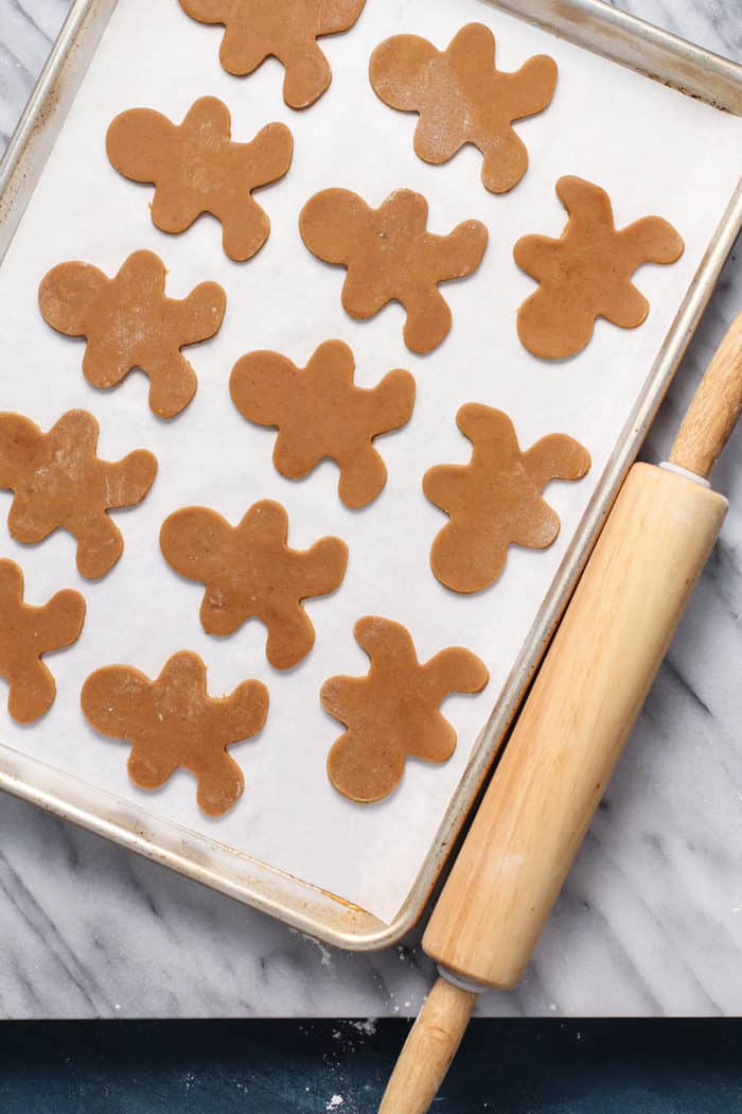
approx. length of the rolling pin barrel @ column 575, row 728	24.5 centimeters.
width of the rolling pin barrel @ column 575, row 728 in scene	4.6 centimeters.
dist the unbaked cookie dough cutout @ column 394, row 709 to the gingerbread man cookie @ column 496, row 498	11.2 centimeters.
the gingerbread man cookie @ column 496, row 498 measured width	6.6 centimeters.
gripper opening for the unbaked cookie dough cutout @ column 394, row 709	6.7 centimeters.
